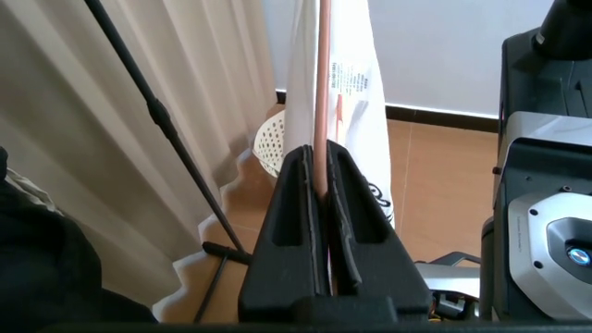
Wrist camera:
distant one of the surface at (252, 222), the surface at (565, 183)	The surface at (252, 222)
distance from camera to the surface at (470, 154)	4.6 ft
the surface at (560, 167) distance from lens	1.2 ft
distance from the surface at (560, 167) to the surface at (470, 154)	3.9 ft
